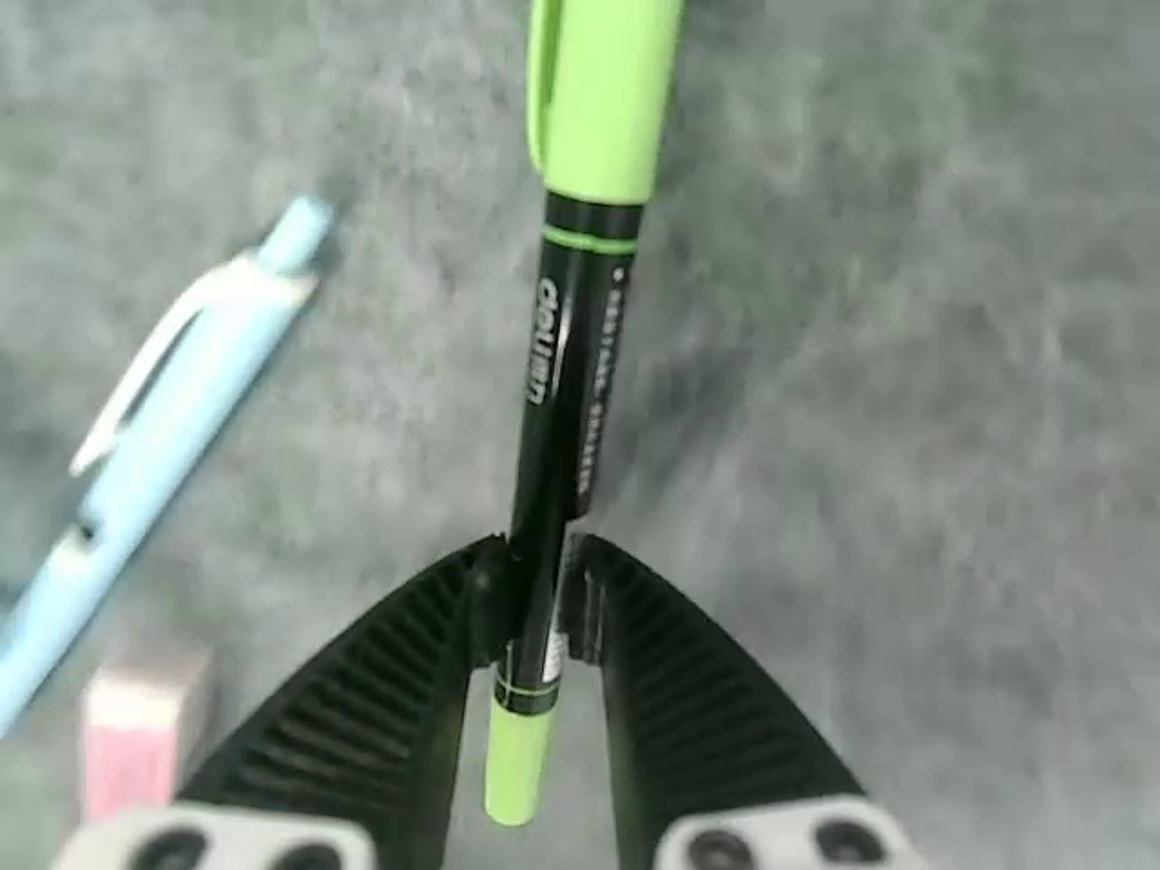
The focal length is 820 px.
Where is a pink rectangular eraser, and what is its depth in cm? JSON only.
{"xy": [133, 734], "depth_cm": 14.4}
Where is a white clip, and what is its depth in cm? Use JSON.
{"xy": [160, 343], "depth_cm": 11.6}
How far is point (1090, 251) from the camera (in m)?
0.11
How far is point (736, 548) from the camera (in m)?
0.14
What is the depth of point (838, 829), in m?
0.07
